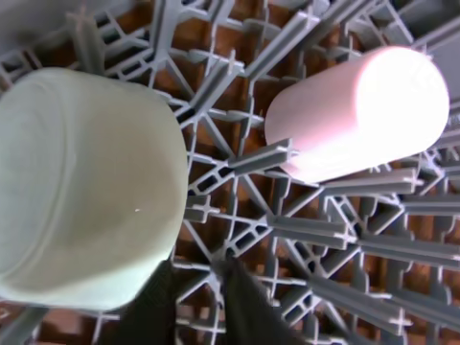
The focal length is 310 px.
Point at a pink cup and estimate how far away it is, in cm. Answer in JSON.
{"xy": [359, 110], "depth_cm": 15.4}
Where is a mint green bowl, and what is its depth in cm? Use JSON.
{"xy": [73, 193], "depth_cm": 11.5}
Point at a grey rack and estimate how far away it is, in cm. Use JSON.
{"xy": [369, 241], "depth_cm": 23.4}
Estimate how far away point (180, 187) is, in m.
0.130
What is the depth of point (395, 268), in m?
0.253
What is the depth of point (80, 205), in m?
0.116
